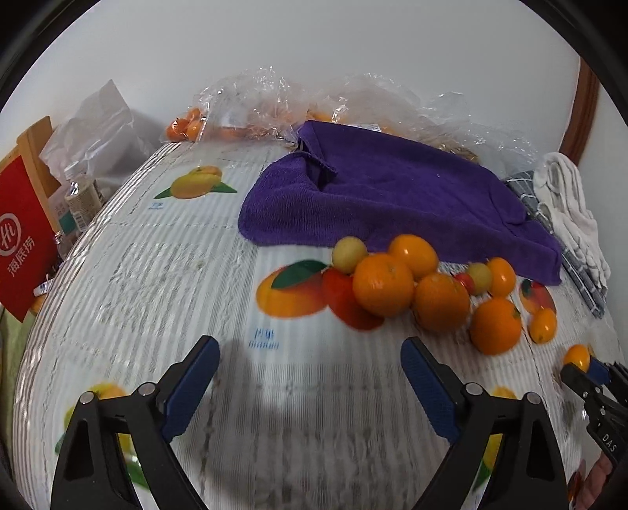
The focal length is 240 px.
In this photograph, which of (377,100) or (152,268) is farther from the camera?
(377,100)

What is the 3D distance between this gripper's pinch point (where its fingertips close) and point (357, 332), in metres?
0.03

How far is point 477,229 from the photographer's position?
16.8cm

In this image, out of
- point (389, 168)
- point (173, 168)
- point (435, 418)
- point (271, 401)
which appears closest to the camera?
point (435, 418)

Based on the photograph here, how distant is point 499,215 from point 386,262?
0.28 m

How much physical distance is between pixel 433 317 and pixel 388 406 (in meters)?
0.06

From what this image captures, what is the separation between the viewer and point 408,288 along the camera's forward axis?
5.37 inches

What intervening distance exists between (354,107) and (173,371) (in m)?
0.40

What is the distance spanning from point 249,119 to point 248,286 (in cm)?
26.0

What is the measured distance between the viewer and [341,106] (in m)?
0.31

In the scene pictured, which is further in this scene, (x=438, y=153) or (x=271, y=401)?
(x=438, y=153)

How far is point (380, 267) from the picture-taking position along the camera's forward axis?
5.42 inches

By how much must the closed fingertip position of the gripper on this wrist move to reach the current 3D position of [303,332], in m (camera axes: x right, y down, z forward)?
(-0.003, 0.000, 0.004)

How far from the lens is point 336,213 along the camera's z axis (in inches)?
6.46

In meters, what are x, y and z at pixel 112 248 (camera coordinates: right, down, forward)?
(-0.170, -0.021, 0.154)

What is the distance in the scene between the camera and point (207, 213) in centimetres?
19.2

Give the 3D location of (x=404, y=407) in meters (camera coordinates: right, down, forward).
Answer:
(0.051, 0.074, 0.110)

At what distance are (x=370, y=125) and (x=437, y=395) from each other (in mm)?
380

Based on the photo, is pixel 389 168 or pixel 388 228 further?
pixel 389 168

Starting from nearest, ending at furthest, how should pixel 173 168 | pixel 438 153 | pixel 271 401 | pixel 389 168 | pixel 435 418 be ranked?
pixel 435 418
pixel 271 401
pixel 173 168
pixel 389 168
pixel 438 153

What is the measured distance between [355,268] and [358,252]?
0.044 ft

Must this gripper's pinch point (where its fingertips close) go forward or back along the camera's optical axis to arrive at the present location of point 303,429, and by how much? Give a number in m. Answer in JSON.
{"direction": "back", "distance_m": 0.031}

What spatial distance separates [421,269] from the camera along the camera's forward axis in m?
0.15

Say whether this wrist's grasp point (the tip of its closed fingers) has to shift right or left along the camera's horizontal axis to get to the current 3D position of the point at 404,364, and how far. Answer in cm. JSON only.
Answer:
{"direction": "right", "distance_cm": 4.6}

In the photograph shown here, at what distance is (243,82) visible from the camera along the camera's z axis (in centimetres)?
26.8

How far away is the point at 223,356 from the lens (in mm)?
118

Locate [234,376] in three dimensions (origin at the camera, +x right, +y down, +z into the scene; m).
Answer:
(-0.039, 0.054, 0.113)
